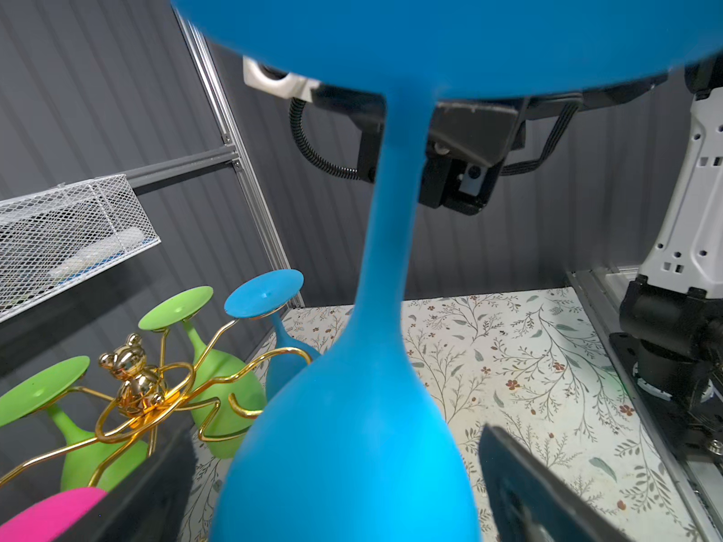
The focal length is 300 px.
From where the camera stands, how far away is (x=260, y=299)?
0.881ft

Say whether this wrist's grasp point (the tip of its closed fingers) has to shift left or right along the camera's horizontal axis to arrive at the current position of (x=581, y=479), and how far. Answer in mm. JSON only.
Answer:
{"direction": "right", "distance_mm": 257}

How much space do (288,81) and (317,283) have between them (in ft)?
2.603

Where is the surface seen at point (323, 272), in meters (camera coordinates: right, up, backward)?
(-0.119, -0.004, -0.910)

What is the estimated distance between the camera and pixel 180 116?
0.660 metres

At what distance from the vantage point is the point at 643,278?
0.387 m

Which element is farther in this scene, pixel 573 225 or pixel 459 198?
pixel 573 225

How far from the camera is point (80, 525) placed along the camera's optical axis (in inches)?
2.19

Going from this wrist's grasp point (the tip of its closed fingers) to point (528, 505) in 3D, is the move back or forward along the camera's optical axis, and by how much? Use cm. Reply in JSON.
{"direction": "back", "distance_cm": 1.8}

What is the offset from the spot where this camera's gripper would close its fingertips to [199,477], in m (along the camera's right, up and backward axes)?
(-0.264, -0.272, -0.393)

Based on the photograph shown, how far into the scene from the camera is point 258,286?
11.50 inches

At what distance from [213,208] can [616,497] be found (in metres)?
0.831

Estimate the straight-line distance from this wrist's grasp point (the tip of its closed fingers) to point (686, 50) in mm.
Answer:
112

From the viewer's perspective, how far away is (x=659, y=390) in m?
0.416

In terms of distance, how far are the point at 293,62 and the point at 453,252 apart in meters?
0.747

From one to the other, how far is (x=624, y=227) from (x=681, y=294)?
0.347 meters

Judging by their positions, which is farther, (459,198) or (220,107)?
(220,107)

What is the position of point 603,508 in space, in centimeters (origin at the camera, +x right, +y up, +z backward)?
(25.2, -23.4, -34.1)

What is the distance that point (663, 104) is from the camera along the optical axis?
55.0 centimetres

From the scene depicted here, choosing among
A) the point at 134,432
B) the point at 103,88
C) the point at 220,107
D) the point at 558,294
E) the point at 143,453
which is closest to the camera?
the point at 134,432

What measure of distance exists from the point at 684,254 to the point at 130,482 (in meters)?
0.488

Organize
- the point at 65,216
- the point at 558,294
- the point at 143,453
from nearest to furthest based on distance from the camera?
1. the point at 143,453
2. the point at 65,216
3. the point at 558,294

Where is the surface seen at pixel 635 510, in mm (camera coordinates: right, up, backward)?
(279, -230, -335)

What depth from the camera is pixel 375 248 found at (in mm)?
68

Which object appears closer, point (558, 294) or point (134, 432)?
point (134, 432)

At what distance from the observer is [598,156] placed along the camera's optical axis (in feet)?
1.989

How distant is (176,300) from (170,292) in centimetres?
34.5
